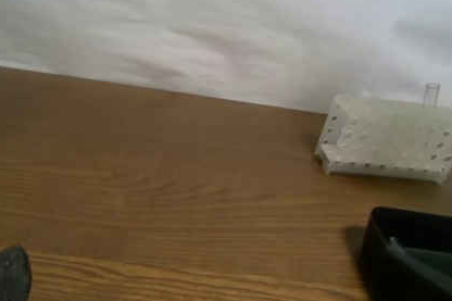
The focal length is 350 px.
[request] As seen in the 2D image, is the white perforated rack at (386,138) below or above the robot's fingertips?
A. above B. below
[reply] A. above
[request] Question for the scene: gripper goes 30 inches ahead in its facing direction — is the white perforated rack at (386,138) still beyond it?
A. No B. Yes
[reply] A. No
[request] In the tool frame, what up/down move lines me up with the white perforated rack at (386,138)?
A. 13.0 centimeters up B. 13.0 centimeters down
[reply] B. 13.0 centimeters down
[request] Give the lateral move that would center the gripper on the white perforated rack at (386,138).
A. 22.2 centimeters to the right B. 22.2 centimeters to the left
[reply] A. 22.2 centimeters to the right
